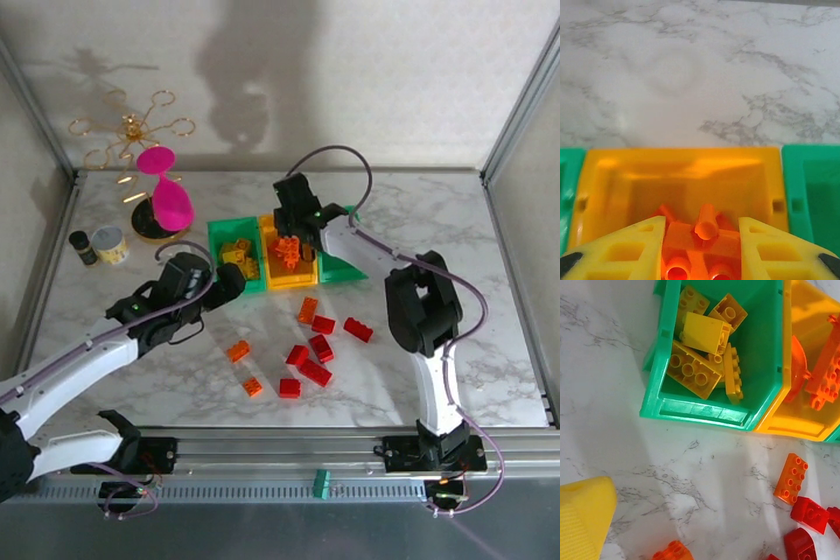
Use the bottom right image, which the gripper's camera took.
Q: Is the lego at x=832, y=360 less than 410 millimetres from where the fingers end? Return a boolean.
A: true
